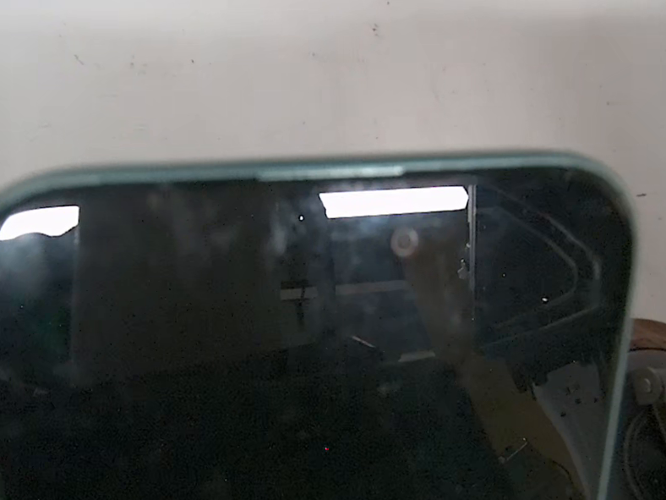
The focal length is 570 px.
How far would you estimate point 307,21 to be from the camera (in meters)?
0.230

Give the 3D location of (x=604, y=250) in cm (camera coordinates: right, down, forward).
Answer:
(3.0, 0.0, 6.3)

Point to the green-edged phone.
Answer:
[287,452]

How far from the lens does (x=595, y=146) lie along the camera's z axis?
23.2 centimetres

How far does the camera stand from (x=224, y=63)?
0.716 feet

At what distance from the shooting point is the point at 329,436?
0.199 ft

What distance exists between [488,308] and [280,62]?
18.0 centimetres

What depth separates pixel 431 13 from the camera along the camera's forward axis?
0.791 ft

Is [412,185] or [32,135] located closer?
[412,185]

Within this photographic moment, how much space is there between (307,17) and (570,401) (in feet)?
0.643

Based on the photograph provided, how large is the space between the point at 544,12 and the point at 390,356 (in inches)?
9.13

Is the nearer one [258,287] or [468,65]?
[258,287]

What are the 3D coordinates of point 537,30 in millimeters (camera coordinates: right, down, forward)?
(85, -83, 247)

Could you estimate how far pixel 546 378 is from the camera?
0.212 feet

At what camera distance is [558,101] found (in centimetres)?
23.7

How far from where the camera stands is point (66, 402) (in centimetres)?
5.4

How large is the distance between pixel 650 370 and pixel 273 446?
0.163 metres

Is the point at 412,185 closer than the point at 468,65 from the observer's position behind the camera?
Yes
